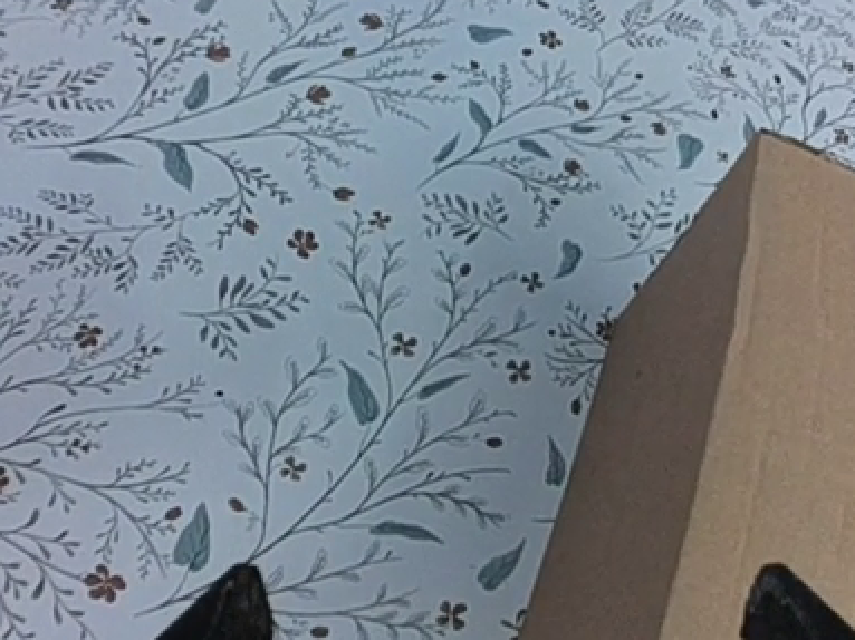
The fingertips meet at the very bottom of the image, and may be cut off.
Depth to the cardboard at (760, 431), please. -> 21.2 centimetres
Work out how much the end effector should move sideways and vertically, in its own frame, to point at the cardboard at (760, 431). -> 7.5 centimetres to the right, 6.0 centimetres down
